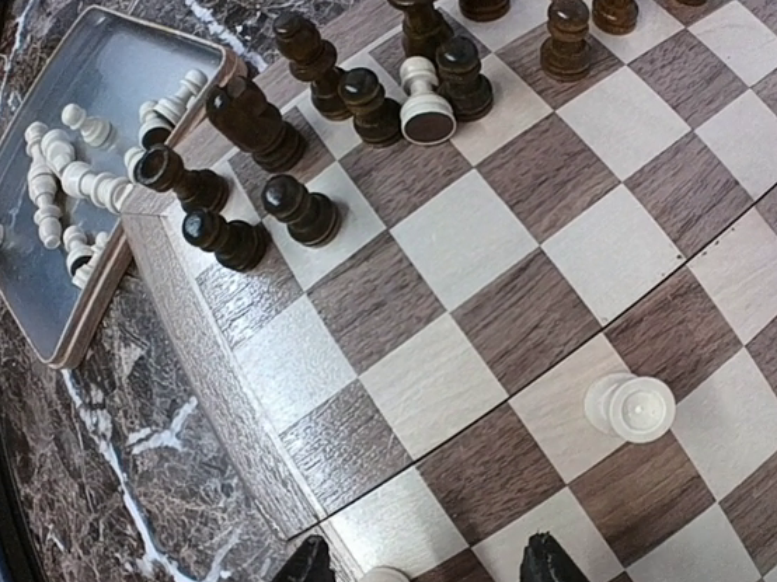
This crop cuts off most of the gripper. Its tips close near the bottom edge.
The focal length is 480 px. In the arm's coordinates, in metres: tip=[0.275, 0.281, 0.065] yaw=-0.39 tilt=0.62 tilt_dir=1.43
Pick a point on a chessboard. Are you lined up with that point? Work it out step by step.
Chessboard: pixel (669, 216)
Going straight down, the gripper lands at: (447, 524)
Offset right in the picture: about 0.063 m
Offset up in the picture: about 0.082 m
Picture right, in the arm's axes = (cos(yaw), sin(yaw)) = (cos(-0.39), sin(-0.39)) = (0.925, -0.380)
Picture up, in the arm's axes = (-sin(yaw), cos(yaw)) = (0.380, 0.925)
Move = offset right * picture right + offset up * picture up = 0.063 * (0.925, -0.380) + 0.082 * (0.380, 0.925) = (0.089, 0.052) m
Goal = tip + move = (0.275, 0.281) + (0.089, 0.052) = (0.364, 0.333) m
Length of the move = sqrt(0.089^2 + 0.052^2) = 0.103 m
Lined up (within 0.02 m)? 0.103 >= 0.02, so no
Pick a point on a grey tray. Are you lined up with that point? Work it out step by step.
Grey tray: pixel (114, 62)
Going straight down, the gripper lands at: (447, 524)
Offset right in the picture: about -0.192 m
Offset up in the picture: about 0.213 m
Picture right, in the arm's axes = (cos(yaw), sin(yaw)) = (cos(-0.39), sin(-0.39)) = (0.925, -0.380)
Picture up, in the arm's axes = (-sin(yaw), cos(yaw)) = (0.380, 0.925)
Move = offset right * picture right + offset up * picture up = -0.192 * (0.925, -0.380) + 0.213 * (0.380, 0.925) = (-0.097, 0.270) m
Goal = tip + move = (0.275, 0.281) + (-0.097, 0.270) = (0.178, 0.551) m
Length of the move = sqrt((-0.097)^2 + 0.270^2) = 0.287 m
Lined up (within 0.02 m)? 0.287 >= 0.02, so no
